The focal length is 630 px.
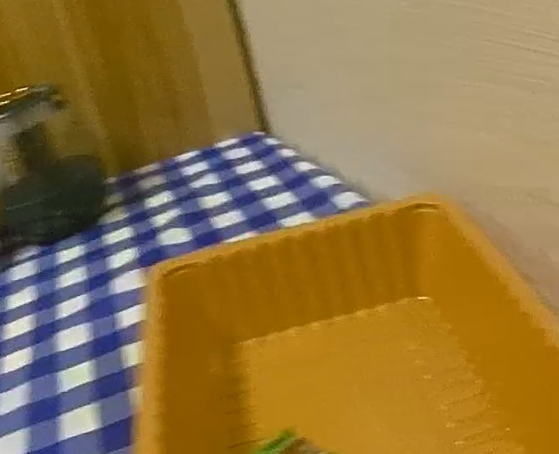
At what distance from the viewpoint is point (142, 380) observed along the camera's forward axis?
1.066 feet

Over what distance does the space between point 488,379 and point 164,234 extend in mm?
377

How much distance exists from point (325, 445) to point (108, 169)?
21.91 inches

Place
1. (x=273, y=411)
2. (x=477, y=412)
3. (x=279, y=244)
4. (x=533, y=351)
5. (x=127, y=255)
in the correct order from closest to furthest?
(x=533, y=351), (x=477, y=412), (x=273, y=411), (x=279, y=244), (x=127, y=255)

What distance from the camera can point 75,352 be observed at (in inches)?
19.05

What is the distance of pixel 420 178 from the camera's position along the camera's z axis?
0.495m

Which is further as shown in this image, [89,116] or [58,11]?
[89,116]

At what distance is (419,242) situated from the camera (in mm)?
436

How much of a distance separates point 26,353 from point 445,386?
34.0 cm

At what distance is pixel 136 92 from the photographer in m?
0.779

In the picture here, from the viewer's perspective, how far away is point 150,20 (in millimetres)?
753

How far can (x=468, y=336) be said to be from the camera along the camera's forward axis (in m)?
0.378

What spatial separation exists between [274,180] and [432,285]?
0.294 metres

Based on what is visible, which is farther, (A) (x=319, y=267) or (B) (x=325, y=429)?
(A) (x=319, y=267)

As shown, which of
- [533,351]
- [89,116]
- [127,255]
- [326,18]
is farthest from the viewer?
[89,116]

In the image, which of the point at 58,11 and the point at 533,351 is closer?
the point at 533,351

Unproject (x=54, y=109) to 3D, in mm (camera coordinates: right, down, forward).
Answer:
(-235, -132, 646)

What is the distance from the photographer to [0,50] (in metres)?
0.698

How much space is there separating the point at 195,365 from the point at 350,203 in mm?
268

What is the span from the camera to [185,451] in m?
0.302

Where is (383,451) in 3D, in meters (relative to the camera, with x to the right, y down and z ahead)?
(0.058, 0.120, 0.328)

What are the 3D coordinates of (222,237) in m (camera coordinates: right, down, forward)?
(-0.053, 0.009, 0.602)

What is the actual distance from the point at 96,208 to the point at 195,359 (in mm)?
362
